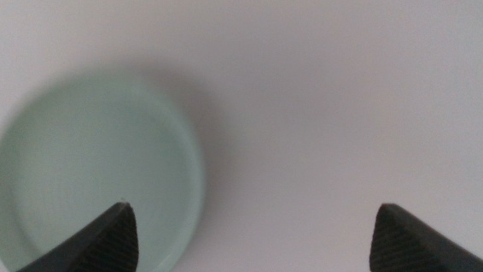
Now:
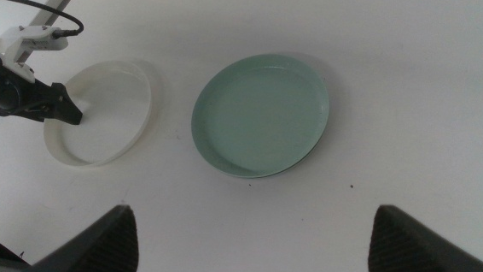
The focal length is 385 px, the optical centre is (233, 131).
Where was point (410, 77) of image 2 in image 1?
[291, 126]
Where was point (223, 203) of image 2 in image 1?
out of view
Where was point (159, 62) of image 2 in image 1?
out of view
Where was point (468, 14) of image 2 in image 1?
[368, 25]
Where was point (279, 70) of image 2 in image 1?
[111, 108]
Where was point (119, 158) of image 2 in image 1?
out of view
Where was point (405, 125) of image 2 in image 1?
[283, 201]
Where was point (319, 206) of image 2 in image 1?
out of view
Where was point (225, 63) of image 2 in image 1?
[26, 89]
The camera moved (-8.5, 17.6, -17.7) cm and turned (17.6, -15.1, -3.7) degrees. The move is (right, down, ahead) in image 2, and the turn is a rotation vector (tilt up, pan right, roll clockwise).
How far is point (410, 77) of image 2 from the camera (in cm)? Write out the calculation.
Same point in image 1: (291, 126)
Lens distortion: small
Without the rotation = (291, 126) rotated by (-17.6, 15.1, 3.7) degrees = (404, 261)
Shift in y = 261 - 77 = 184 px
Pixels from centre = 261 - 131 = 130 px
Depth = (focal length * move down - pixels from centre * move ahead) / shift = (385 * 17.6 - 130 * (-17.7)) / 184 = (6776 - (-2301)) / 184 = 9077 / 184 = 49.3 cm
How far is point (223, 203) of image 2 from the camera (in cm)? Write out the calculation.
Same point in image 1: out of view, so can't triangulate
Estimated depth ≈ 49.0 cm
